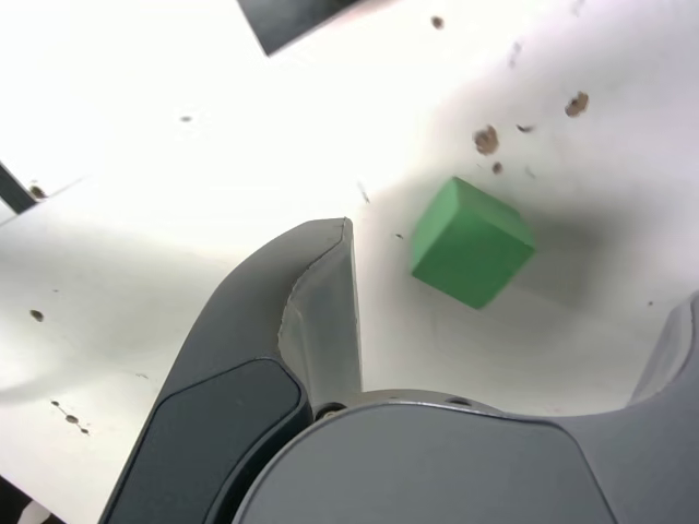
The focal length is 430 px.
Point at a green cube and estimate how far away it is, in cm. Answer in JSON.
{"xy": [472, 240], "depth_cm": 18.3}
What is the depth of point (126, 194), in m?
0.24
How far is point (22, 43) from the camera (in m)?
0.20
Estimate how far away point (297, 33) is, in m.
0.19
